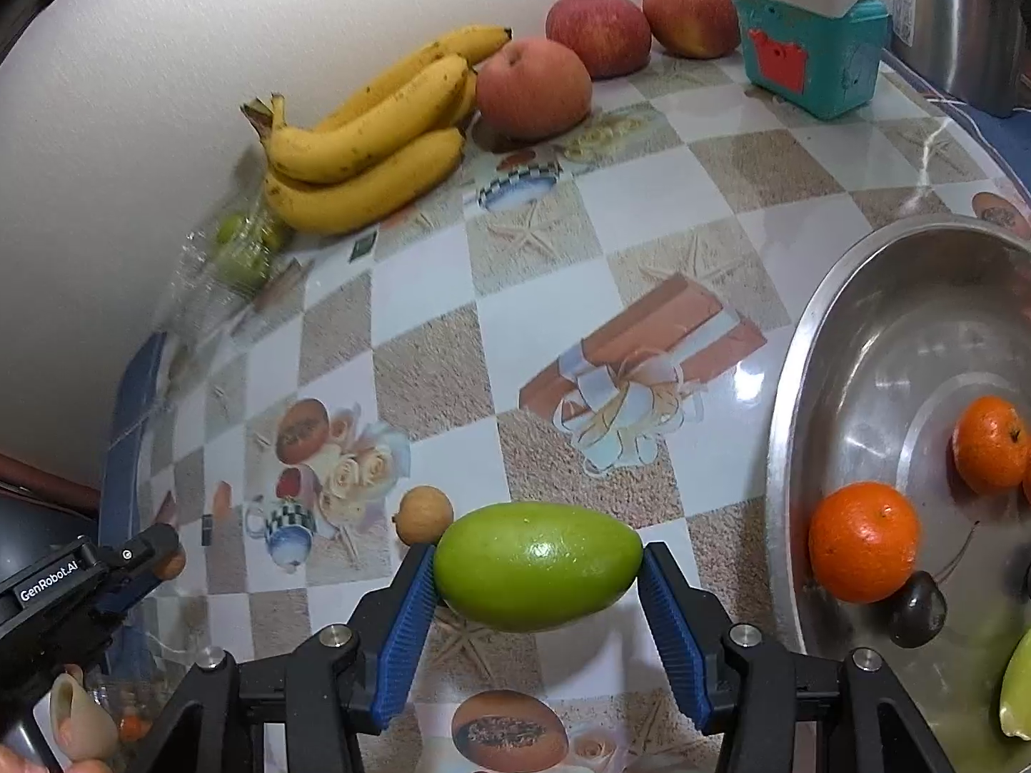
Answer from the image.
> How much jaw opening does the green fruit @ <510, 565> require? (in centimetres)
roughly 3.5 cm
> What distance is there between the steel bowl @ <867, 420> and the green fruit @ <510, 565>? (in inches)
roughly 5.6 in
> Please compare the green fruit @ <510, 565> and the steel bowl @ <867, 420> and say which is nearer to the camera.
the green fruit
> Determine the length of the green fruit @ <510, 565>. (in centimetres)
roughly 5.5 cm
